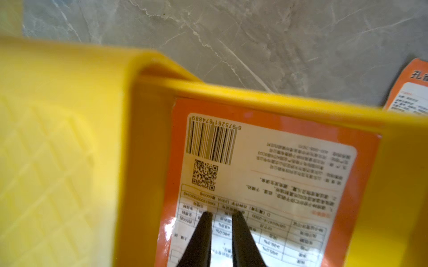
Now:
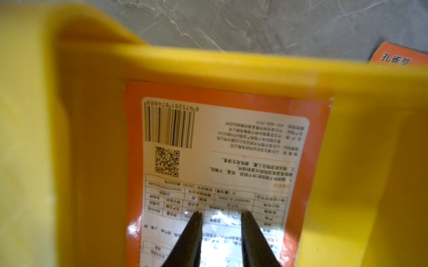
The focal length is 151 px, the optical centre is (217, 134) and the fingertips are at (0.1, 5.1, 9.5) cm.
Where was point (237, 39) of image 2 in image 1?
[257, 51]
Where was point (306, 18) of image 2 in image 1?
[329, 32]
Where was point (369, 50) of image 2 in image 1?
[397, 67]
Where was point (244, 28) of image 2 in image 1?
[264, 41]
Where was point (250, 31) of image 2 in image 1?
[270, 44]
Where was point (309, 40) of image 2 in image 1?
[331, 54]
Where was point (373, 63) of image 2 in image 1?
[402, 80]
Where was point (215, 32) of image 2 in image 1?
[235, 44]
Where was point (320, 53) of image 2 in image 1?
[343, 68]
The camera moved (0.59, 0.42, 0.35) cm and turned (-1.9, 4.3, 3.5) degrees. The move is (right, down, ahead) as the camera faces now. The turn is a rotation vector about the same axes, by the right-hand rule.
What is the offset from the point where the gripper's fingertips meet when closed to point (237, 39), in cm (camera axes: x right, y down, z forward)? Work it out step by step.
Match in image 1: (257, 51)
Lens distortion: small
Without the rotation = (257, 51) rotated by (1.9, -4.3, -3.5) degrees = (240, 44)
Parallax in y = 44 - 39 = 5 px, too small to triangulate
Estimated depth ≈ 22.4 cm
Right of the camera ≈ 3.0 cm
Down from the camera ≈ -13.2 cm
From the fingertips = (right, down, depth) - fingertips = (3.0, -13.2, 22.4) - (0.1, 5.1, 9.5) = (2.9, -18.3, 12.9) cm
Between the fingers? no
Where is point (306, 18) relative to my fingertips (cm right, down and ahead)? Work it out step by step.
Match in image 1: (329, 32)
Lens distortion: small
Without the rotation = (329, 32) rotated by (1.9, -4.3, -3.5) degrees = (308, 24)
Parallax in y = 24 - 18 = 6 px, too small to triangulate
Estimated depth ≈ 20.3 cm
Right of the camera ≈ 12.0 cm
Down from the camera ≈ -14.7 cm
From the fingertips = (right, down, depth) - fingertips = (12.0, -14.7, 20.3) - (0.1, 5.1, 9.5) = (11.9, -19.8, 10.8) cm
Between the fingers? no
